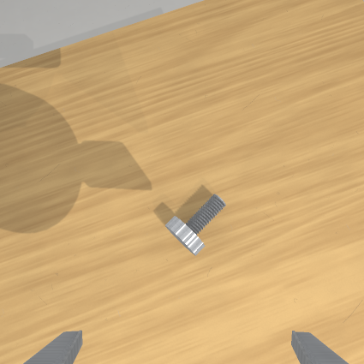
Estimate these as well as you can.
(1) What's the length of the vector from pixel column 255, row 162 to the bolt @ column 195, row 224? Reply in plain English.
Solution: ~7.0 centimeters
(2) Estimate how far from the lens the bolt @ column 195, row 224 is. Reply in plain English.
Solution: 22.5 centimeters, roughly.
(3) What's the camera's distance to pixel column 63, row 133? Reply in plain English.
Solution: Pixel column 63, row 133 sits about 27.9 centimeters away.
